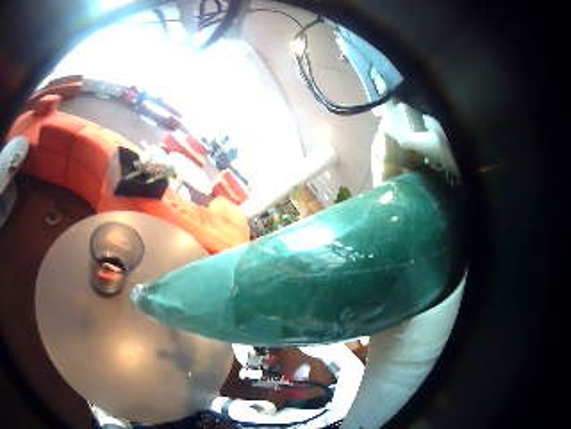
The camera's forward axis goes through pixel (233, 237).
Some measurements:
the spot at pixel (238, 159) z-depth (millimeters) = 5011
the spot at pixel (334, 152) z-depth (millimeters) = 2647
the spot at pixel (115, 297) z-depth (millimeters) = 325
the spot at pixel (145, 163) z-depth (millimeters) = 796
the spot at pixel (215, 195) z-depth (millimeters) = 3350
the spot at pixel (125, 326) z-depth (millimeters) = 301
